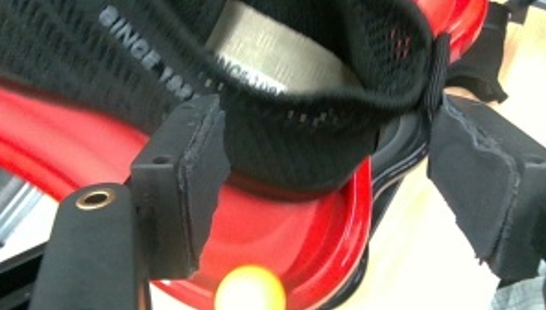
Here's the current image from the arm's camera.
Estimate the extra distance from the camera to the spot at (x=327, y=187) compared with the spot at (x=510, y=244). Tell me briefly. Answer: 11.6cm.
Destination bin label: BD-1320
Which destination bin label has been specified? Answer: The label is BD-1320.
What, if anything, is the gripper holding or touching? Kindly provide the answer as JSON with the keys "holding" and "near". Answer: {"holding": null, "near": "black knitted shoe"}
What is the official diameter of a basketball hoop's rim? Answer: The rim of a standard basketball hoop has an inside diameter of 18 inches, or approximately 45.7 centimetres.
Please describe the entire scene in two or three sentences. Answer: A black shoe of knitted fabric, with the word "SINCE" visible on it, lies over a glossy red tray-like object. A round yellow object is visible at the bottom of the view, and a pale surface lies beneath the items. Dark gripper jaws extend into the view from the left and right.
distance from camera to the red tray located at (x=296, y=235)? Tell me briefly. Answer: 20.8cm from the camera.
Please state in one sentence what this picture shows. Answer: The picture shows a black knitted shoe with pale lettering above a glossy red tray-like object, viewed between the dark jaws of a gripper.
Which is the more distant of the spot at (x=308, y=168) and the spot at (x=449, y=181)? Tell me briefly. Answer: the spot at (x=308, y=168)
